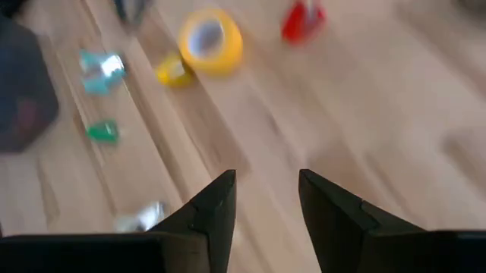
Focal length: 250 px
For the tool tip to get to the yellow tape roll located at (210, 39), move it 5 centimetres left, 6 centimetres up and 19 centimetres forward.
